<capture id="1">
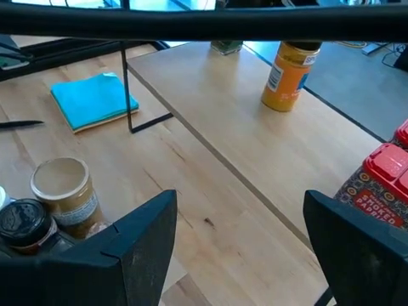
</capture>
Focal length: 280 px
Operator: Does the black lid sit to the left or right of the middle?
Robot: Left
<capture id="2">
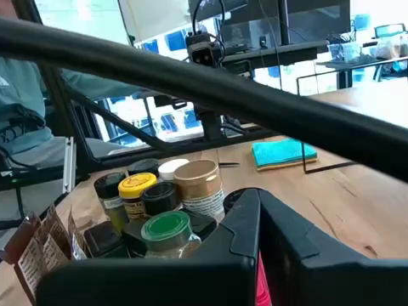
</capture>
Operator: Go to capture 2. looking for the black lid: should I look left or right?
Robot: Left
